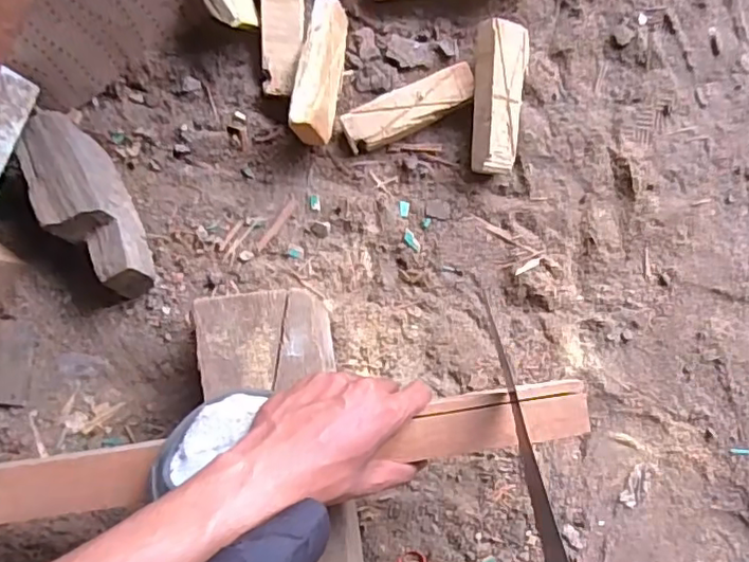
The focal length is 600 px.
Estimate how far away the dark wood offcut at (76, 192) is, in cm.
51.8
